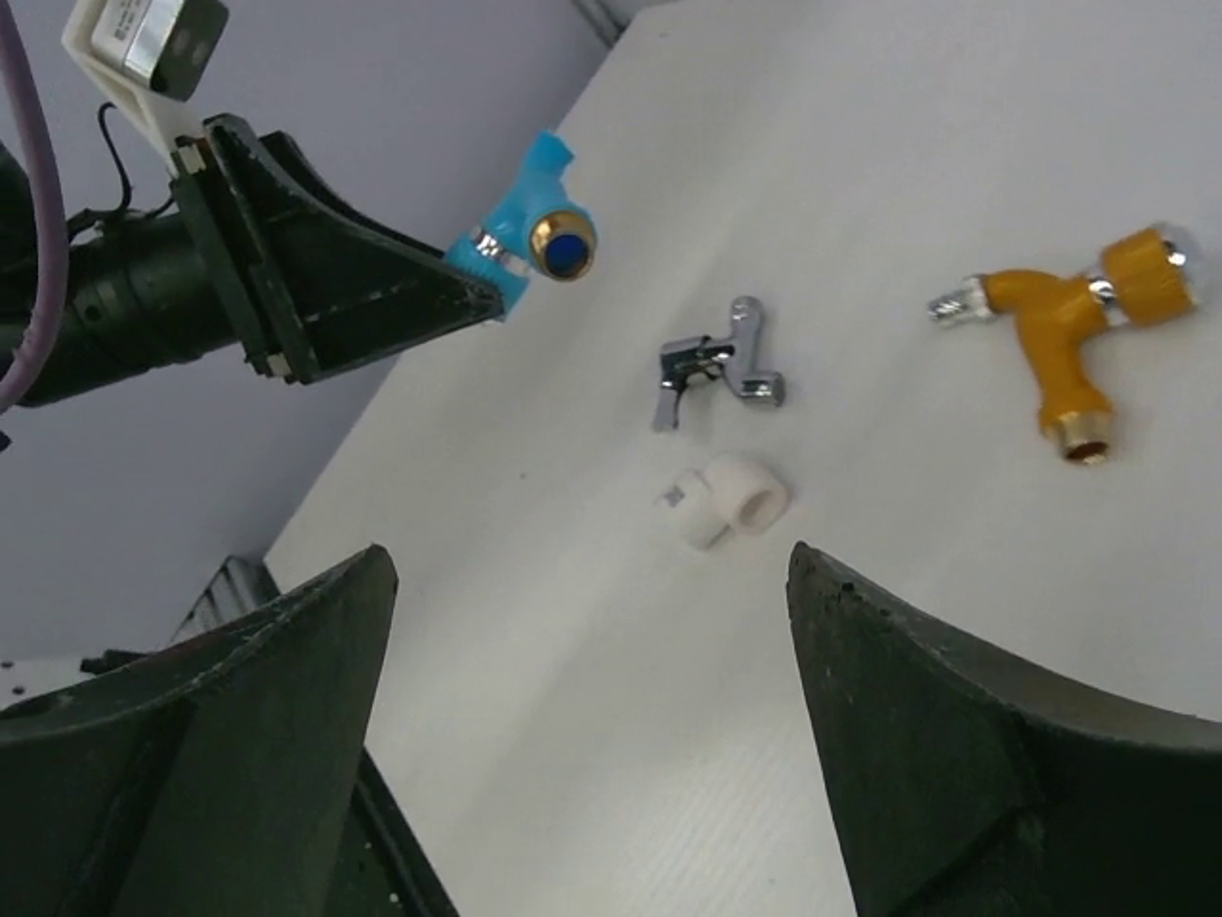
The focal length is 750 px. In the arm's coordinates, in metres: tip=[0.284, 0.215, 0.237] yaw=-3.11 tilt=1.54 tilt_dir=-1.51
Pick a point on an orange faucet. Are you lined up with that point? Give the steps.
Orange faucet: at (1070, 325)
Where the gripper would land, going straight down: (936, 797)
Error right in the image ≈ 0.112 m
Error up in the image ≈ 0.172 m
Image right, in the arm's axes = (cos(yaw), sin(yaw)) = (cos(-3.11), sin(-3.11)) = (-1.000, -0.032)
Image up, in the arm's axes = (-sin(yaw), cos(yaw)) = (0.032, -1.000)
Move = error right * image right + error up * image up = 0.112 * (-1.000, -0.032) + 0.172 * (0.032, -1.000) = (-0.106, -0.176) m
Target = tip + move = (0.284, 0.215) + (-0.106, -0.176) = (0.178, 0.039) m
Distance to move = sqrt((-0.106)^2 + (-0.176)^2) = 0.205 m
Lined up (within 0.02 m)? 0.205 >= 0.02, so no
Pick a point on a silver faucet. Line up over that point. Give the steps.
Silver faucet: at (716, 365)
Where the gripper would land, going straight down: (936, 797)
Error right in the image ≈ -0.059 m
Error up in the image ≈ 0.251 m
Image right, in the arm's axes = (cos(yaw), sin(yaw)) = (cos(-3.11), sin(-3.11)) = (-1.000, -0.032)
Image up, in the arm's axes = (-sin(yaw), cos(yaw)) = (0.032, -1.000)
Move = error right * image right + error up * image up = -0.059 * (-1.000, -0.032) + 0.251 * (0.032, -1.000) = (0.067, -0.249) m
Target = tip + move = (0.284, 0.215) + (0.067, -0.249) = (0.351, -0.034) m
Distance to move = sqrt(0.067^2 + (-0.249)^2) = 0.258 m
Lined up before the move (within 0.02 m)? 0.258 >= 0.02, so no
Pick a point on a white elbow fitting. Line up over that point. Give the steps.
White elbow fitting: at (726, 501)
Where the gripper would land, going straight down: (936, 797)
Error right in the image ≈ -0.061 m
Error up in the image ≈ 0.150 m
Image right, in the arm's axes = (cos(yaw), sin(yaw)) = (cos(-3.11), sin(-3.11)) = (-1.000, -0.032)
Image up, in the arm's axes = (-sin(yaw), cos(yaw)) = (0.032, -1.000)
Move = error right * image right + error up * image up = -0.061 * (-1.000, -0.032) + 0.150 * (0.032, -1.000) = (0.066, -0.148) m
Target = tip + move = (0.284, 0.215) + (0.066, -0.148) = (0.350, 0.067) m
Distance to move = sqrt(0.066^2 + (-0.148)^2) = 0.162 m
Lined up before the move (within 0.02 m)? 0.162 >= 0.02, so no
